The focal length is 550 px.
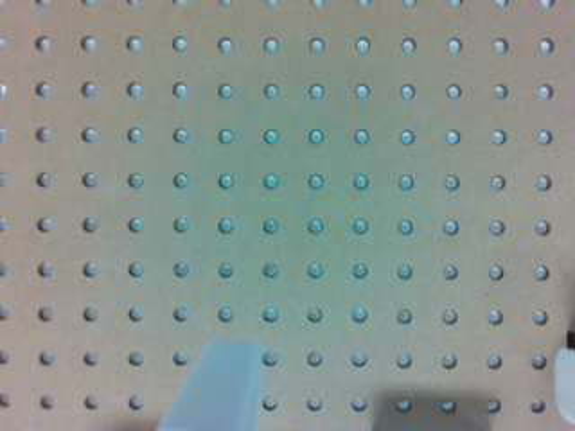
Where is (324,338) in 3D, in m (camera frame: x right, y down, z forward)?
(0.020, 0.071, 0.313)

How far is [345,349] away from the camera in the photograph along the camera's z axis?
0.313m

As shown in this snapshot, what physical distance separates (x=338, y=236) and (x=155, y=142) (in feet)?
0.380

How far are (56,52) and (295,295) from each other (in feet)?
0.625

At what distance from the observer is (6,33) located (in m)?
0.310

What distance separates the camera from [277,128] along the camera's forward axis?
30.9cm

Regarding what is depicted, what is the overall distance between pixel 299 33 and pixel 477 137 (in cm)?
11.5

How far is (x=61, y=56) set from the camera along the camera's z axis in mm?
310

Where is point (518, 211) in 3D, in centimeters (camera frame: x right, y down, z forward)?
(12.8, -0.2, 31.0)

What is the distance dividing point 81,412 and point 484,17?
1.038 ft

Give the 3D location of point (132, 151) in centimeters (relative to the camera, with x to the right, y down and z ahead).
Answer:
(-8.8, -3.5, 31.1)

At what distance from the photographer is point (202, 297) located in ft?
1.027

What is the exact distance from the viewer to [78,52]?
0.310 metres

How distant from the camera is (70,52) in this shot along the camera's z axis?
12.19 inches

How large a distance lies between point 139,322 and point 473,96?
0.226m

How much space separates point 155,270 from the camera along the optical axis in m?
0.313

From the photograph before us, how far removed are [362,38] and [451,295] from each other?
0.500ft

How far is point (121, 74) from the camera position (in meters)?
0.310
